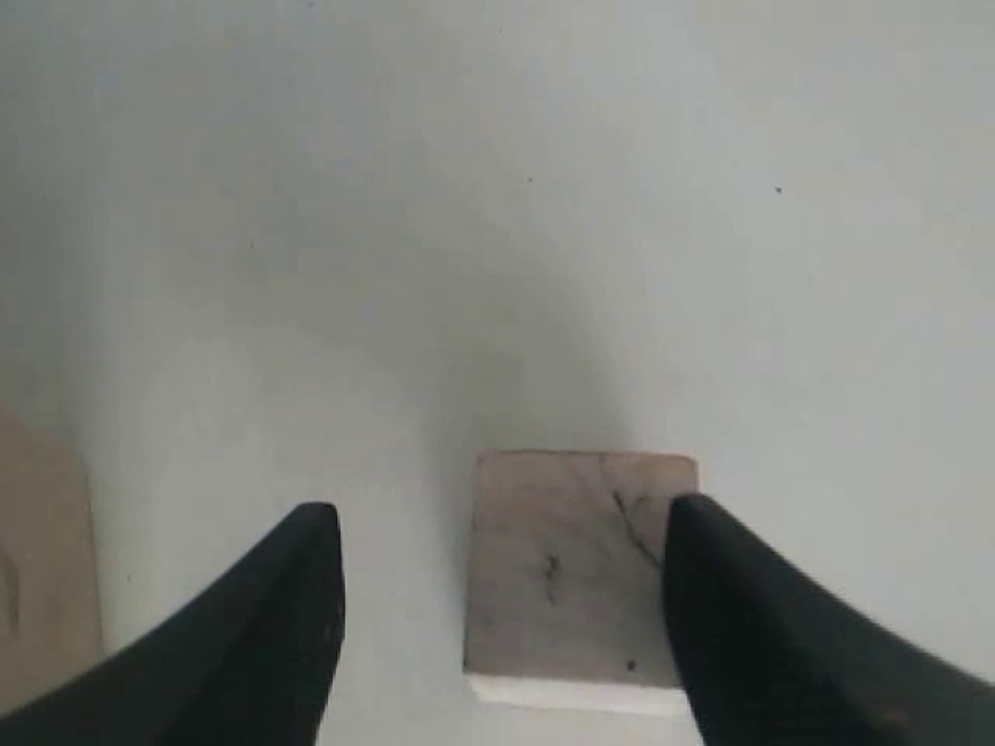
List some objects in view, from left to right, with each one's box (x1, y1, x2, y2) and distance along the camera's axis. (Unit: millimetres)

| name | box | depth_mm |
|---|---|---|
| wooden block | [0, 410, 103, 713] | 151 |
| wooden block | [465, 451, 698, 715] | 130 |

